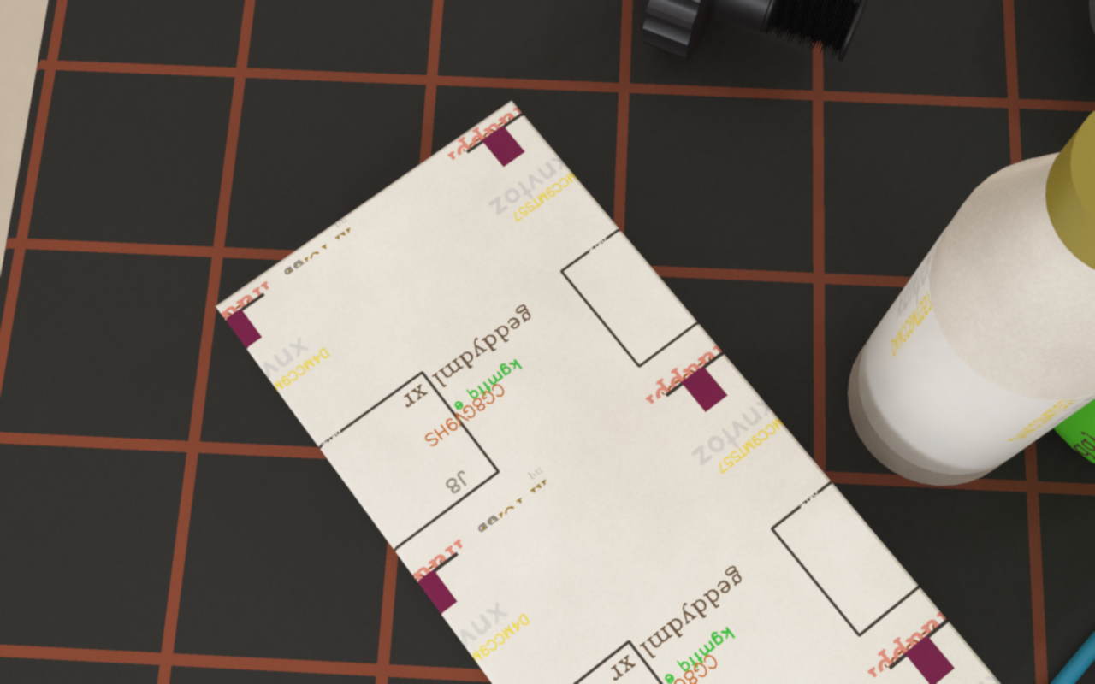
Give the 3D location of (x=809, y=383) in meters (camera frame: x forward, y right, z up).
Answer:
(0.382, 0.071, -0.011)

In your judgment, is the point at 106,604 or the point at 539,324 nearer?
the point at 539,324

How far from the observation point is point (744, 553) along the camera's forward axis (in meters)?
0.33

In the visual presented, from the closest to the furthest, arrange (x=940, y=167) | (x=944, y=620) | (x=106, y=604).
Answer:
(x=944, y=620)
(x=106, y=604)
(x=940, y=167)

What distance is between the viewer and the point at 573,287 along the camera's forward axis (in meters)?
0.35

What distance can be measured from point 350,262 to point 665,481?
9.5 cm

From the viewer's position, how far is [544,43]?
41.3cm

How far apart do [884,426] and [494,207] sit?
0.11 metres

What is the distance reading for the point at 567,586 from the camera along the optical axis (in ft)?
1.07

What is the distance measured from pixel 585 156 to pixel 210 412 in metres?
0.13

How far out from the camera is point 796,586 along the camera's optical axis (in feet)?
1.07

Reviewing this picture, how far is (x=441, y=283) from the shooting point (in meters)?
0.35

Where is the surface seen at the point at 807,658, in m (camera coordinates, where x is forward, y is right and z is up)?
(0.321, 0.059, -0.072)

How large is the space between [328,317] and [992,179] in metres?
0.16

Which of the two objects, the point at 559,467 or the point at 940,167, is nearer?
the point at 559,467

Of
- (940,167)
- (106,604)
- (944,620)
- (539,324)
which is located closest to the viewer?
(944,620)

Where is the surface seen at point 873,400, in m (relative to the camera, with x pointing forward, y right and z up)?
(0.353, 0.082, -0.015)

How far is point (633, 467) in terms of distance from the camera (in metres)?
0.33

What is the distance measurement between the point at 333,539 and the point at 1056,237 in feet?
0.66

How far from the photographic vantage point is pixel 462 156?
1.175 feet

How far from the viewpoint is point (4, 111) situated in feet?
4.11

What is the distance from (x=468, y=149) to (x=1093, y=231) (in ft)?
0.55

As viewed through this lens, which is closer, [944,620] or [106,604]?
[944,620]
